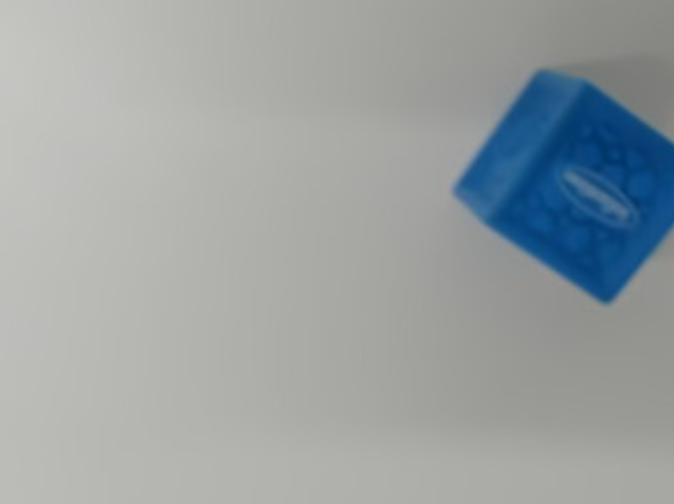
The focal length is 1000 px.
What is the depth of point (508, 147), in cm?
34.8
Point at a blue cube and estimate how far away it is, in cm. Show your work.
Location: (572, 178)
Endpoints: (500, 126), (659, 240)
Span in the image = √((659 - 500)² + (240 - 126)²) = 196 px
Real span ≈ 6.9 cm
Distance = focal length × real span / span in the image = 1000 × 6.9 / 196 = 35.2 cm
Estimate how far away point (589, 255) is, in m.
0.333
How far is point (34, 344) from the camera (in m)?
0.389
